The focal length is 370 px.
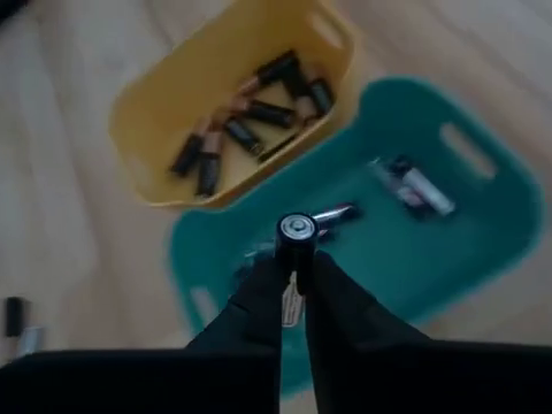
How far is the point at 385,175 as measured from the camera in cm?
22.6

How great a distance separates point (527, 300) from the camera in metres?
0.19

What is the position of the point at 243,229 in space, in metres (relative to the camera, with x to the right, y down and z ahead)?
(-0.021, 0.014, 0.231)

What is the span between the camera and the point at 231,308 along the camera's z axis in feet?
0.24

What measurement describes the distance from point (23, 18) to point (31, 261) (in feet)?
1.14

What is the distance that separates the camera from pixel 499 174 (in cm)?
16.5

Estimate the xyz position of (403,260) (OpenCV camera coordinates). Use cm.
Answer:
(6.8, 2.9, 20.8)

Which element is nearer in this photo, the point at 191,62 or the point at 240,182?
the point at 240,182

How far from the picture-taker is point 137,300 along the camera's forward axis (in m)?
0.26

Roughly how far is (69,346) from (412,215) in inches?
9.84

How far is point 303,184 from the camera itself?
22.7cm

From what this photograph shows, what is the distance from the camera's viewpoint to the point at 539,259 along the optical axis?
19.1 centimetres

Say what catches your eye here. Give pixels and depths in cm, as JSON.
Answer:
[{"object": "teal tray", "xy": [500, 230], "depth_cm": 17.6}, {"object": "slim battery", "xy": [294, 230], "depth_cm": 9.8}]

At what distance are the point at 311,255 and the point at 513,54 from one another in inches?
8.37

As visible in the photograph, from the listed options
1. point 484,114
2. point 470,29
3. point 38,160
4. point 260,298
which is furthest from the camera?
point 38,160

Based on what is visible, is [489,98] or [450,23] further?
[450,23]

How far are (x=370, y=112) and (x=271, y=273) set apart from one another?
13.9cm

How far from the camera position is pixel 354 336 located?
64mm
